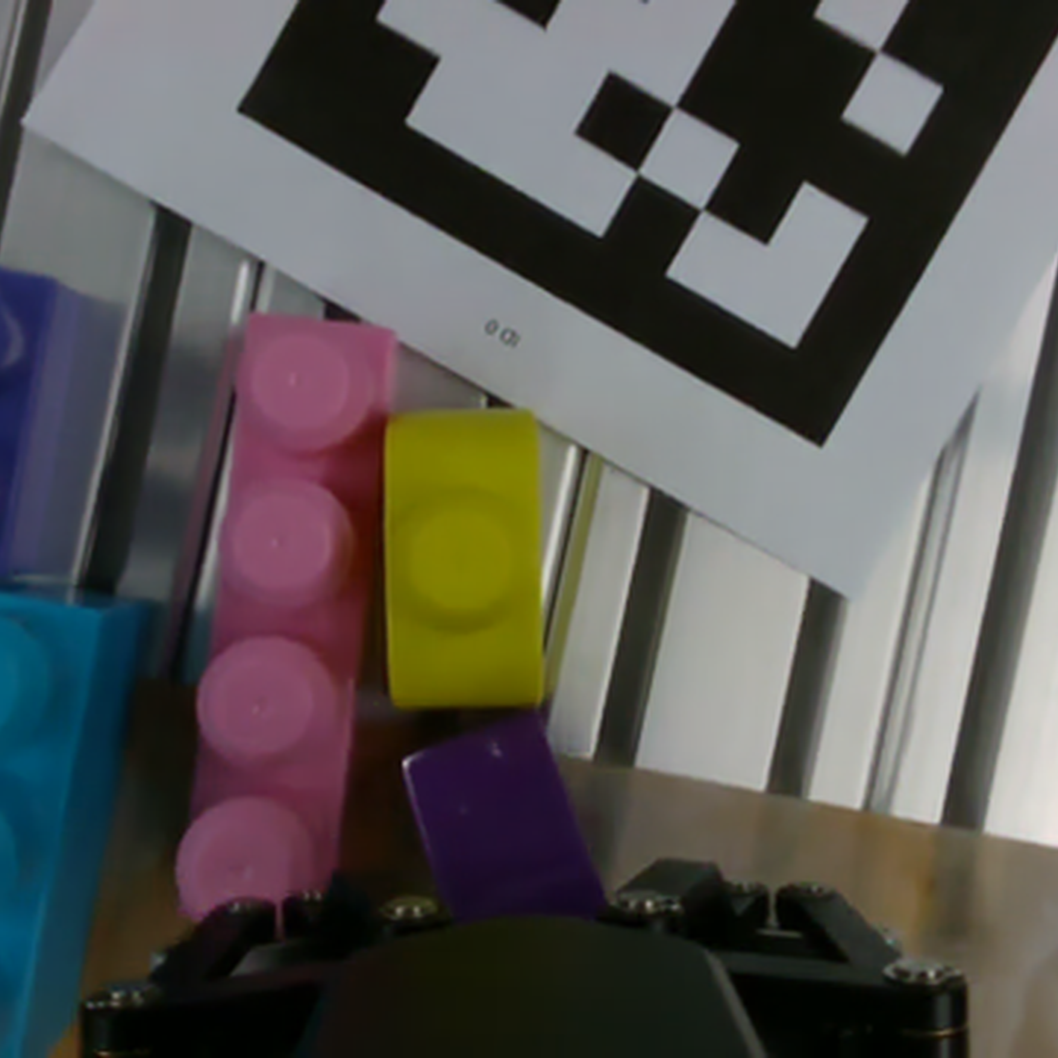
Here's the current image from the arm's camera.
**Across the image, toward the yellow brick @ (459,553), which way does the long pink brick @ (280,612) need to go? Left or right?
[a] left
[b] right**
b

**Is the yellow brick @ (459,553) narrow enough for the robot's fingers, which open to 7 cm?
[a] Yes
[b] No**
a

**To place the small purple brick @ (498,818) at the long pink brick @ (280,612), which direction across the image would it travel, left or right?
[a] right
[b] left**
b

**Direction in the image for moving the small purple brick @ (498,818) to the yellow brick @ (459,553)? Pick up or down.
[a] down
[b] up**
b

**For the long pink brick @ (280,612) to reach the small purple brick @ (498,818), which vertical direction in the image does it need to move?
[a] down
[b] up**
a

